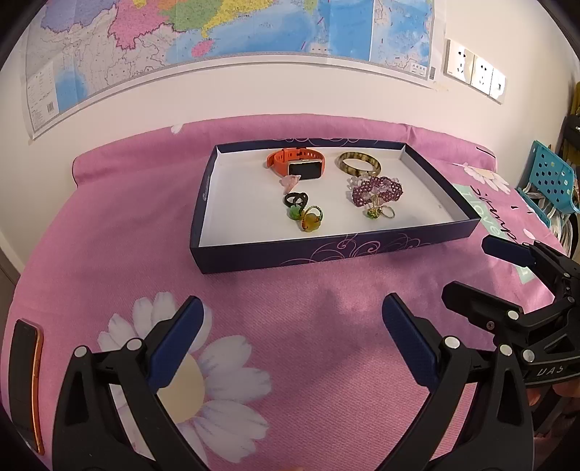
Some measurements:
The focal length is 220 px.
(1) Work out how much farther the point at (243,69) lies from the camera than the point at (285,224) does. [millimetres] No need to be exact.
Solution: 69
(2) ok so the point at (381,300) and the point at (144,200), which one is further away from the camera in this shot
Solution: point at (144,200)
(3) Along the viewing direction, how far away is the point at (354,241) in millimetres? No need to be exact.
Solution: 169
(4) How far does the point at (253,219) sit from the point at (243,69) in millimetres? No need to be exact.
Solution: 263
